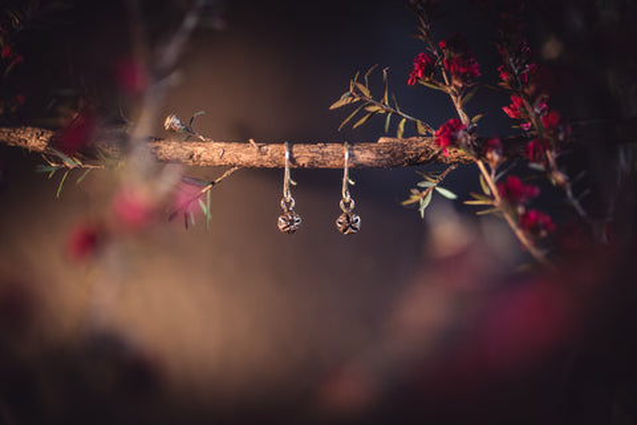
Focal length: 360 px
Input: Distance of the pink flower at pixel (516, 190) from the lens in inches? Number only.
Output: 4.0
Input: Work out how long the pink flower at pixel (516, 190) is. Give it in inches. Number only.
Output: 0.4
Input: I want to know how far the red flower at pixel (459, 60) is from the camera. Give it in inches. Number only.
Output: 4.4
